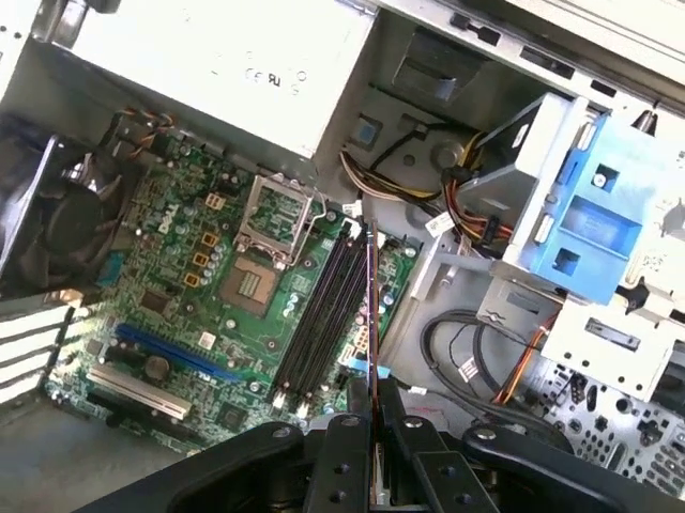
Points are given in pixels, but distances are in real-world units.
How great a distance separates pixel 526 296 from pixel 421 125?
0.530ft

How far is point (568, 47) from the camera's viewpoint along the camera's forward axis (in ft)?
0.629

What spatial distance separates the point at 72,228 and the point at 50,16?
0.374ft

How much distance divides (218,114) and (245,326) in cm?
19.7

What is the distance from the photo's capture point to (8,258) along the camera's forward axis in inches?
8.25

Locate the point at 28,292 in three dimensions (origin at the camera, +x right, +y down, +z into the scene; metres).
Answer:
(-0.179, 0.018, 0.238)

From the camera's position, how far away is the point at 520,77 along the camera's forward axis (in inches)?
8.14

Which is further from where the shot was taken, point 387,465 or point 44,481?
point 44,481

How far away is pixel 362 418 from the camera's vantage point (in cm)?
12.0

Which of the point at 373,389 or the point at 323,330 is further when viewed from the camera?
the point at 323,330

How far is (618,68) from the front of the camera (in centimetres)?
19.3

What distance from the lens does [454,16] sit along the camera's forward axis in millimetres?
195

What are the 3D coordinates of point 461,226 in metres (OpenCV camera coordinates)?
(0.090, -0.027, 0.323)

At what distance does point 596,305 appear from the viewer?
20.9 cm

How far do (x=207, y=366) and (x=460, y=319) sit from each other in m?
0.218

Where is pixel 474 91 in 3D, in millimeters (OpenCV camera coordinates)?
(81, -105, 260)

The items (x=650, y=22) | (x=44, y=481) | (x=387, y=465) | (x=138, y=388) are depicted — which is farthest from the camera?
(x=138, y=388)

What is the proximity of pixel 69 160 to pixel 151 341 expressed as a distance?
0.171 meters

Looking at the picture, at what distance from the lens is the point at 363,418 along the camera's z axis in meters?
0.121

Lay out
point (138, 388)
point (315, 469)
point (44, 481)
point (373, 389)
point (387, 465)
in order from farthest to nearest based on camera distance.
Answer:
point (138, 388) > point (44, 481) > point (373, 389) > point (387, 465) > point (315, 469)

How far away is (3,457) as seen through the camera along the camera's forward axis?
0.939ft

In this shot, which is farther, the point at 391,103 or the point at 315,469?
the point at 391,103

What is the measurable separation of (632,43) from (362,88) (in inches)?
6.33
